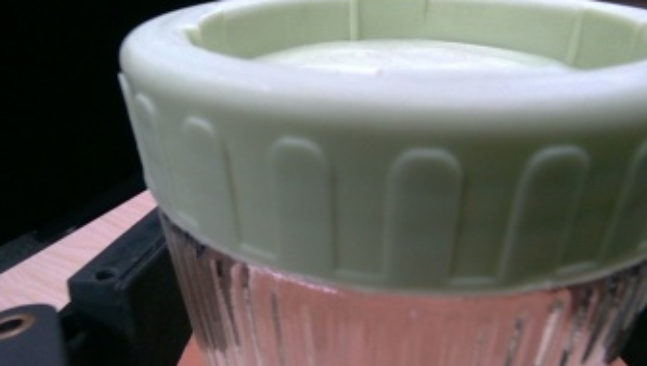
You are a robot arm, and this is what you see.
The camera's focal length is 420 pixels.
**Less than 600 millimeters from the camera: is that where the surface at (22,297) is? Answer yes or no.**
yes

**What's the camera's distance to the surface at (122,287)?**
66 millimeters

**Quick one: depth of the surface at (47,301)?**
391 millimeters

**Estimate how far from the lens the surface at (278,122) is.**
41 millimeters

